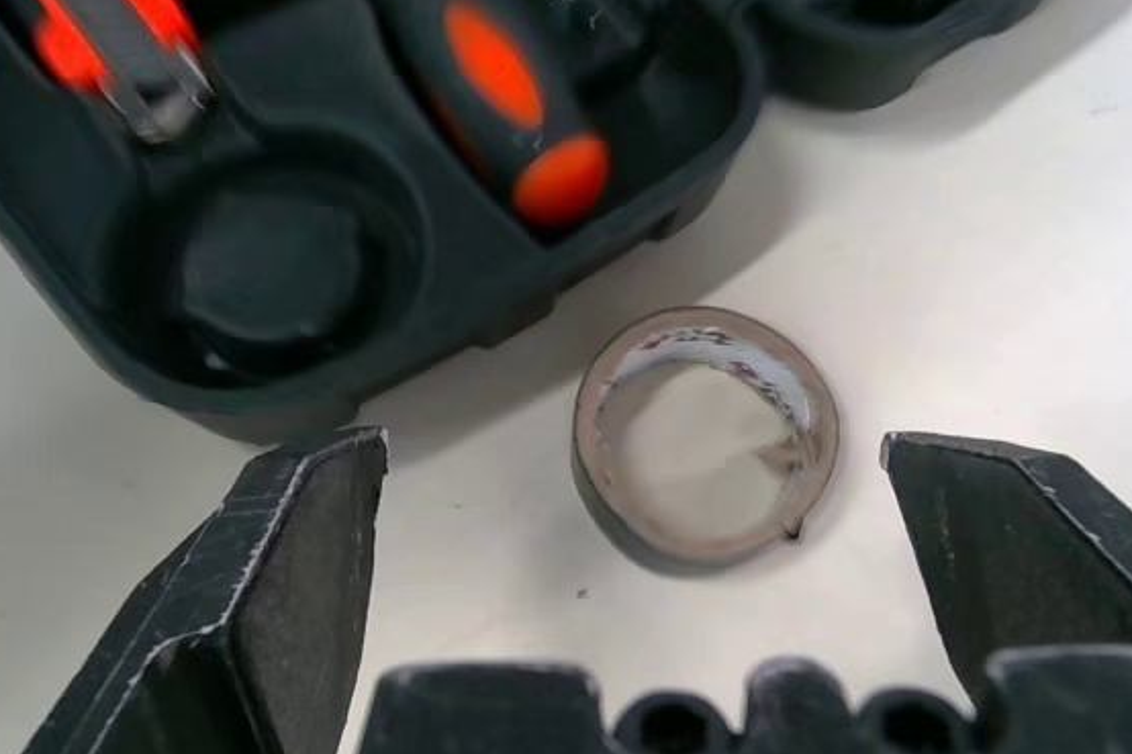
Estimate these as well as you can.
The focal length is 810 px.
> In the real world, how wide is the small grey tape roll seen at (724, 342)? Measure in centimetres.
~5.0 centimetres
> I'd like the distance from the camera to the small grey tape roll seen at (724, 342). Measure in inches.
~6.1 inches
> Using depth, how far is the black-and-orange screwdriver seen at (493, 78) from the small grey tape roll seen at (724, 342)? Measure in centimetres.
~6.9 centimetres
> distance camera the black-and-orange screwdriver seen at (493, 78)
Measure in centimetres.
~15.9 centimetres
